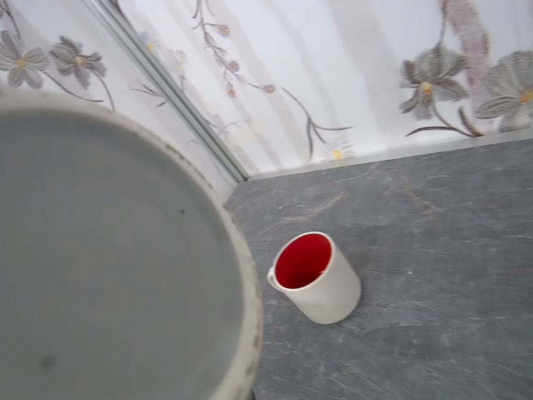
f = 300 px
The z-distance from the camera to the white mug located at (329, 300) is three hundred fifty-one millimetres.
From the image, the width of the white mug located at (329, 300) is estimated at seventy-eight millimetres.
